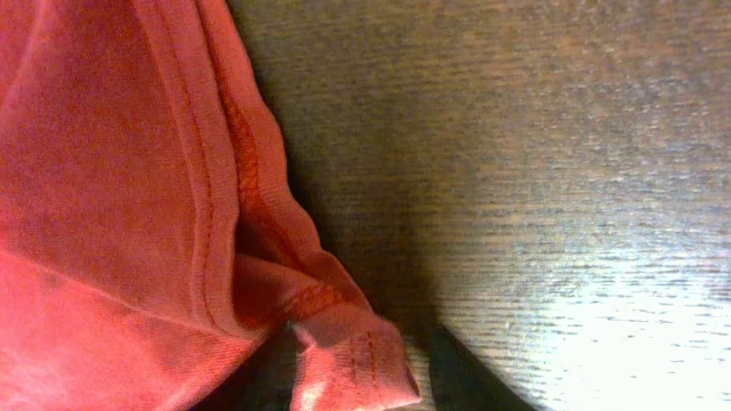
What's the depth to pixel 287,378?
0.08 meters
Need depth of pixel 141,191 from the camera.
0.10 meters
What's the camera's distance to pixel 682,71?
0.07 meters
What's the 3D distance pixel 332,126 to pixel 259,323?
0.05 meters
camera to pixel 259,323 distance pls
0.09 meters
the depth at pixel 396,339?
0.09 meters
For this image, determine the depth of pixel 356,191.
0.09 meters
